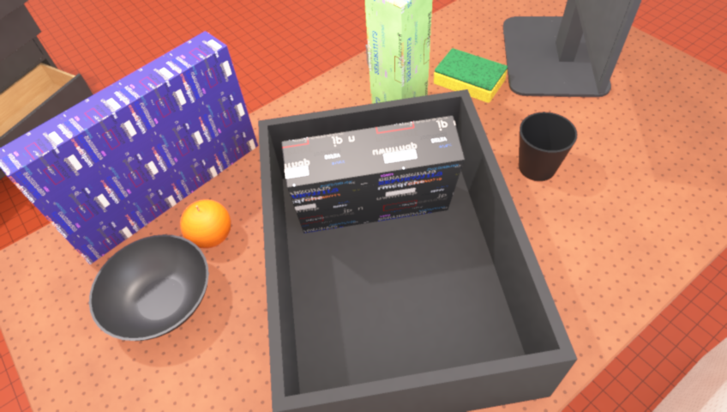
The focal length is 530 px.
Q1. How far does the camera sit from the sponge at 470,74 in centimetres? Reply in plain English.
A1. The depth at the sponge at 470,74 is 90.8 cm.

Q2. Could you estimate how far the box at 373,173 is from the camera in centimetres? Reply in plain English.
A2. The distance from the camera to the box at 373,173 comes out to 62.8 cm.

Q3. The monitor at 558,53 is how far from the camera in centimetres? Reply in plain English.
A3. The distance from the camera to the monitor at 558,53 comes out to 95.5 cm.

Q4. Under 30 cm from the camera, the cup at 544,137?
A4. no

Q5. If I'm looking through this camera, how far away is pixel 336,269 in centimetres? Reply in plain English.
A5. From the viewpoint of this photo, pixel 336,269 is 72.9 cm away.

